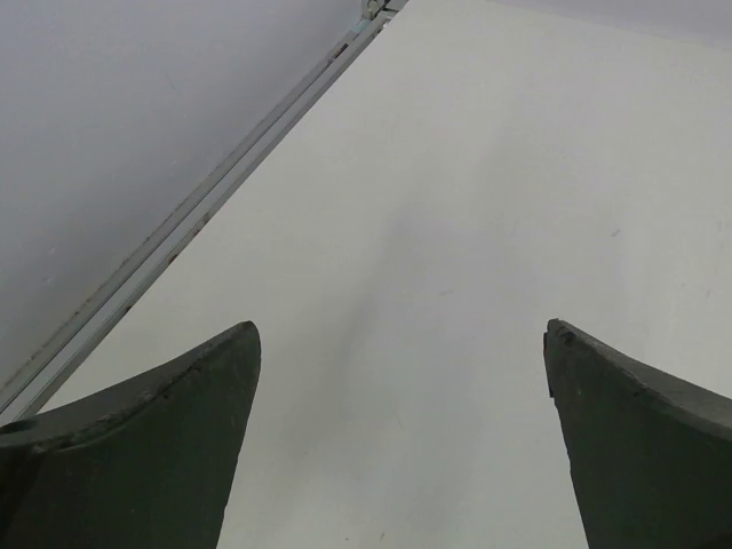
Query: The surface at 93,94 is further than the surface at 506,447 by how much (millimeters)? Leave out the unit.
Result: 71
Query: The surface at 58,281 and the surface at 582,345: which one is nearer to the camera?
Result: surface at 582,345
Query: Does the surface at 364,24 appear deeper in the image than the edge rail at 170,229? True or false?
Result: true
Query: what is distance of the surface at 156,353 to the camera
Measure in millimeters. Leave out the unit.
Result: 271
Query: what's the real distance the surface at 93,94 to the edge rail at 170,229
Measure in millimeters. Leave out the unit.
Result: 96
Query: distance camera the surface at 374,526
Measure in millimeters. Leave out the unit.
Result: 209
